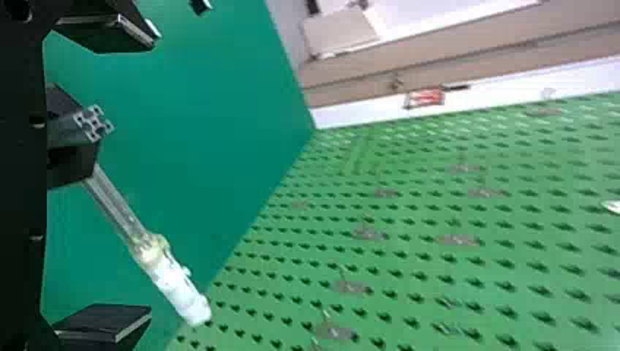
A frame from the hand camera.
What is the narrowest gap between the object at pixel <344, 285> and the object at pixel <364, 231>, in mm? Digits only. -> 92
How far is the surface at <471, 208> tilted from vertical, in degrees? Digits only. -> 90
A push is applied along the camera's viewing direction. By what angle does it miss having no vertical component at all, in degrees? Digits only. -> 31
